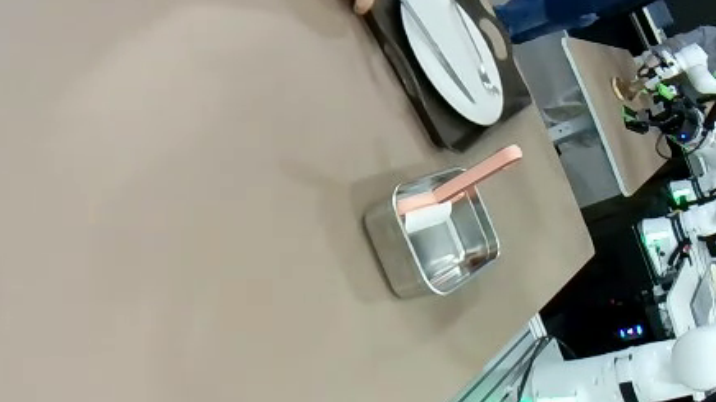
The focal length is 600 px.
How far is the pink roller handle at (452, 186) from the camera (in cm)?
63.1
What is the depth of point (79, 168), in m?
0.391
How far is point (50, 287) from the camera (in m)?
0.356
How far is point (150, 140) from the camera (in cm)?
44.8
